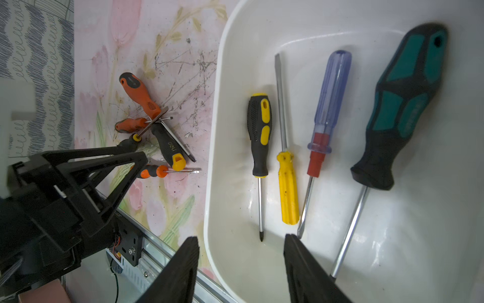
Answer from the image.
Q1. Am I to the right of the handle at pixel (409, 82), meaning I should slide left?
A1. no

Q2. How far left or right should I steer the arm to line up with the long yellow-handled screwdriver at pixel (288, 186)?
A2. right 4.8cm

Q3. I need the approach-axis distance from the fingertips to the long yellow-handled screwdriver at pixel (288, 186).
A3. 7.4cm

Q4. How far forward must the end effector still travel before its fingertips draw level with the handle at pixel (409, 82)?
A4. 5.6cm

Q5. Tell me the up/down offset of the handle at pixel (409, 82) relative to the end effector's line of sight in the wrist image.
A5. up 7.4cm

